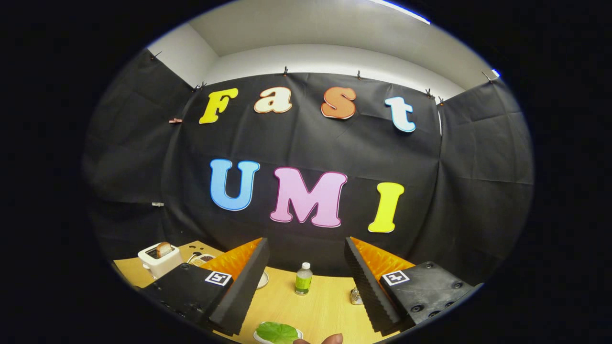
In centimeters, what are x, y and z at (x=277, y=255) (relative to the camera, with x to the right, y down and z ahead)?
(-17.7, 47.9, 73.6)

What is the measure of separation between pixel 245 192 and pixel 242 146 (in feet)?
0.94

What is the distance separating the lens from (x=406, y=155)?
28.24 inches

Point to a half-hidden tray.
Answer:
(258, 338)

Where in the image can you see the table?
(320, 306)

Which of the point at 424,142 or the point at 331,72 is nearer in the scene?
the point at 424,142

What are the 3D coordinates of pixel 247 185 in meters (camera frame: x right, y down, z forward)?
(-0.324, 0.040, 0.769)

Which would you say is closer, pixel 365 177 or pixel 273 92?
pixel 365 177

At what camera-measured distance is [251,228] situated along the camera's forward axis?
2.486 ft

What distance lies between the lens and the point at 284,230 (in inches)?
29.15

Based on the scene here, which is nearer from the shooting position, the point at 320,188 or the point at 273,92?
the point at 320,188

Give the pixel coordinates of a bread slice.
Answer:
(164,249)

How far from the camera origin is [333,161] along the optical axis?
2.435 feet

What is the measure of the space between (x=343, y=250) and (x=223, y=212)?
69.7 centimetres

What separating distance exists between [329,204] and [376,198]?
0.769ft

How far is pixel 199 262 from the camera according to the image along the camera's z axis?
1.747 ft

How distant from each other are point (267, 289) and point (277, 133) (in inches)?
34.56

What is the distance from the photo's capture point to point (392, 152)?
2.380 ft

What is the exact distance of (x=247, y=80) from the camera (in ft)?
2.73

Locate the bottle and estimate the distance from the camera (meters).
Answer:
(303, 278), 0.462 meters

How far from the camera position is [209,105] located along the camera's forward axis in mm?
841
